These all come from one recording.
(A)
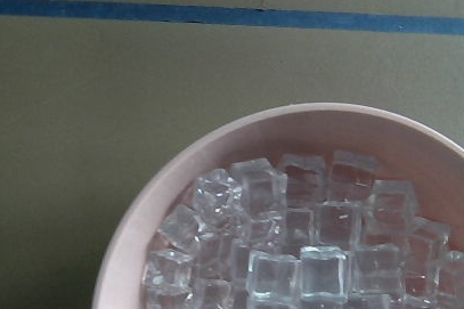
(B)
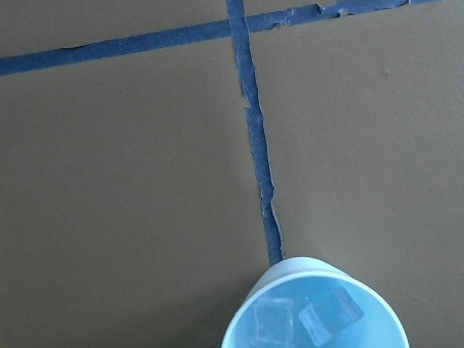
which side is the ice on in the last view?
Right.

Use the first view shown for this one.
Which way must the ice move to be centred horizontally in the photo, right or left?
Left.

